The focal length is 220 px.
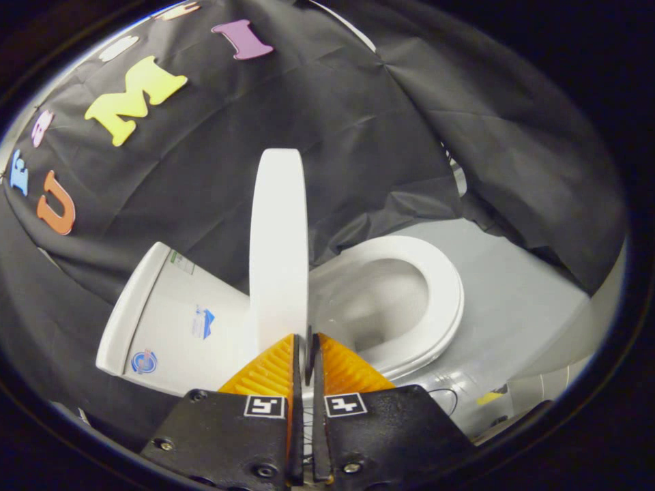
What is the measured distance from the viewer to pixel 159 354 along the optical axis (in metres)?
0.24

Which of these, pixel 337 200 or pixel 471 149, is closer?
pixel 471 149

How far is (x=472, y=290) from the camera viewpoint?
660 millimetres

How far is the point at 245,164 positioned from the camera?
79.7 centimetres

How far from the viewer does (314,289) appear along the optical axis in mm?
528

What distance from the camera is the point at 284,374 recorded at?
0.286ft

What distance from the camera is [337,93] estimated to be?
0.69 meters

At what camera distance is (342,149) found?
911mm

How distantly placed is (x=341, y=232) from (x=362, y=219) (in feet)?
0.45

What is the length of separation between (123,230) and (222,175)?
55.3 cm

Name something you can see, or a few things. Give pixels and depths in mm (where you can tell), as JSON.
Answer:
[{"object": "pale grey floor", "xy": [516, 301]}, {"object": "open seat ring", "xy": [438, 301]}, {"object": "white toilet lid", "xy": [279, 246]}, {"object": "white tank", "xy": [172, 320], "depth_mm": 319}, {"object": "bowl", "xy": [379, 301]}]

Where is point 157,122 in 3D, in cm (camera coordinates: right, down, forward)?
(-61.1, -54.0, 49.1)

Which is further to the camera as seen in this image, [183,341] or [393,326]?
[393,326]

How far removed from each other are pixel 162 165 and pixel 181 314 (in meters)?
0.69

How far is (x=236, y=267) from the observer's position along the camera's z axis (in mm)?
1107

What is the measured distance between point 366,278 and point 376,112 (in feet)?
2.60

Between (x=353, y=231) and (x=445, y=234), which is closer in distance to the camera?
(x=445, y=234)

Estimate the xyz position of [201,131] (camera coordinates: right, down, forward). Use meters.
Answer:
(-0.461, -0.506, 0.620)
